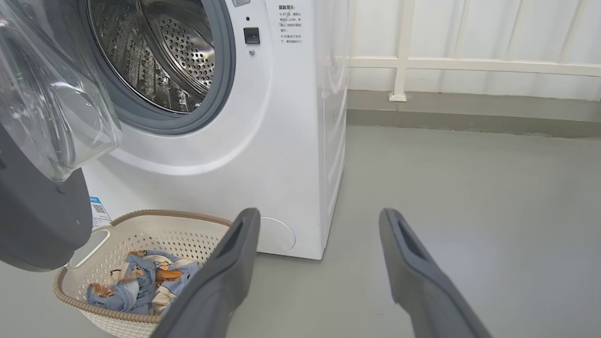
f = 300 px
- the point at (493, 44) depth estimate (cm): 109.6
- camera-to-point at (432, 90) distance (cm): 133.2
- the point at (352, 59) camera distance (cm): 117.2
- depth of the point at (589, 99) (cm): 118.1
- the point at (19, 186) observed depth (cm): 24.2
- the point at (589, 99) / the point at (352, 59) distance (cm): 99.5
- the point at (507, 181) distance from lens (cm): 86.4
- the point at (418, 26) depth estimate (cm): 113.4
